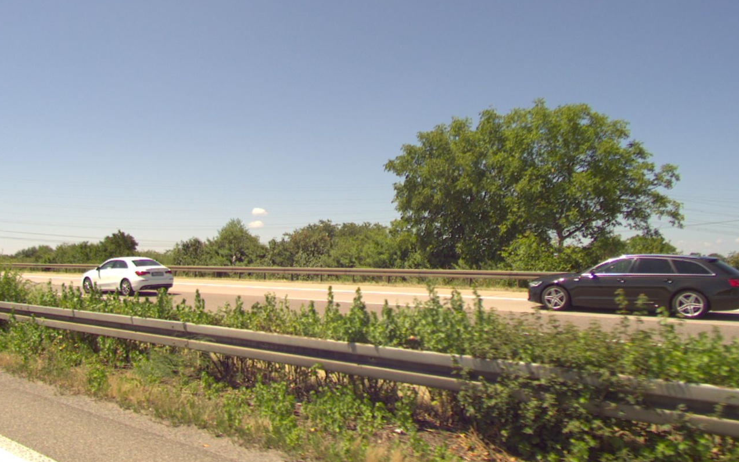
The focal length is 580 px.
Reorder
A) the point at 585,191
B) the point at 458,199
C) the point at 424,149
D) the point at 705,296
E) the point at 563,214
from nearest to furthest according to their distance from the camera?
the point at 705,296, the point at 585,191, the point at 563,214, the point at 458,199, the point at 424,149

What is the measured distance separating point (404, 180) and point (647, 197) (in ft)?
33.6

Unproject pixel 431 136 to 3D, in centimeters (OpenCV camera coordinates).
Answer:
(293, -443, 2886)

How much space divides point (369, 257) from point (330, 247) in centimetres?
280

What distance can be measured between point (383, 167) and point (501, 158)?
543 centimetres

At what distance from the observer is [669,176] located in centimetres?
2510

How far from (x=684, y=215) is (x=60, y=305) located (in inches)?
982

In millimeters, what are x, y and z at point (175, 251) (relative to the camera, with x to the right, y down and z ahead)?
(-15547, 1569, 45114)

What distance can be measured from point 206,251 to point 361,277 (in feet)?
47.1

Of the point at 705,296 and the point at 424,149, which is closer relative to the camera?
the point at 705,296

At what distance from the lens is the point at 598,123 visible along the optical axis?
83.4 ft

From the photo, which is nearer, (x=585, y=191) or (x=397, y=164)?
(x=585, y=191)

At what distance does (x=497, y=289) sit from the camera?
939 inches

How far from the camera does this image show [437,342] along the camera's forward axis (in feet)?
34.1

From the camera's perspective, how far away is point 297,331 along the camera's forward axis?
11730mm

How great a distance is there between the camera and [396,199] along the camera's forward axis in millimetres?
29223

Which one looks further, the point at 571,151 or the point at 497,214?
the point at 497,214

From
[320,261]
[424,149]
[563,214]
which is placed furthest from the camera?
[320,261]

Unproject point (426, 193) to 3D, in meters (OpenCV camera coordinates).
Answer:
(2.60, -1.70, 27.93)

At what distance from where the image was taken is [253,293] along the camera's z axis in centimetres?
2328

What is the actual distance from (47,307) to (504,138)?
2226 centimetres

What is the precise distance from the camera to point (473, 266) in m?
27.6

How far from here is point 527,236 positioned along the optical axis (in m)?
25.4
